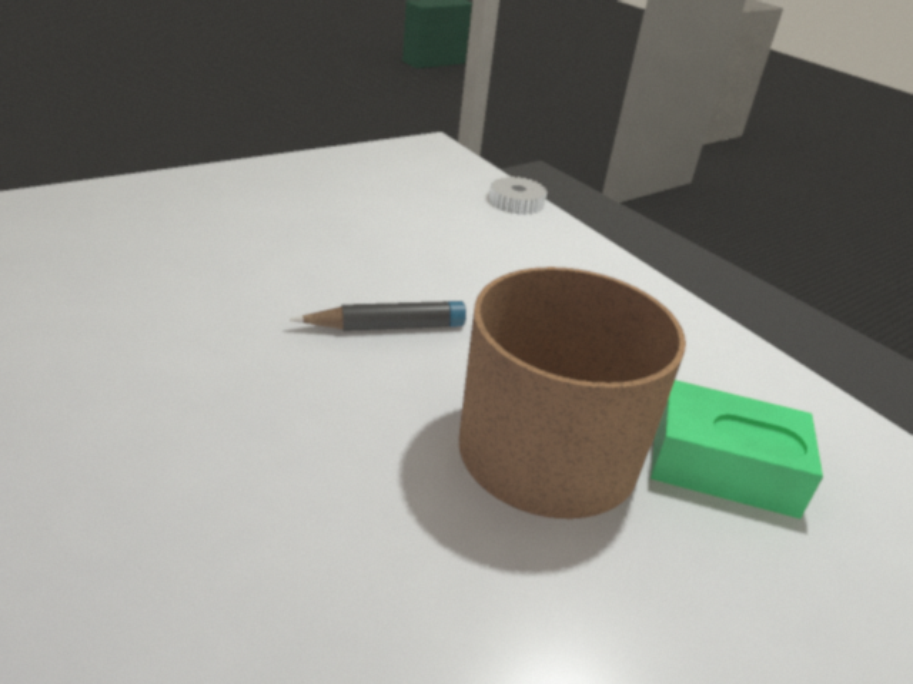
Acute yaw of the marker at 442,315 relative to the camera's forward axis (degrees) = 73
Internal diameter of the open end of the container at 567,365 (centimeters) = 9.0
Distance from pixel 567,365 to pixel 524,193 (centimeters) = 24.2
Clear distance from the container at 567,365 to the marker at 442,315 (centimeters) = 6.1
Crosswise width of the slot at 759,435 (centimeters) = 2.4
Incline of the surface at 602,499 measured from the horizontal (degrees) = 89
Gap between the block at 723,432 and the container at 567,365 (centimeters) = 0.5
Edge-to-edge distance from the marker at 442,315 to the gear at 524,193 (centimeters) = 16.2
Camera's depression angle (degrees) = 35
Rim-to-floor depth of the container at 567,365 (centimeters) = 7.7
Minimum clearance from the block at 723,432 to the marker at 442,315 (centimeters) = 12.6
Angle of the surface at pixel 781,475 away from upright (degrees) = 0
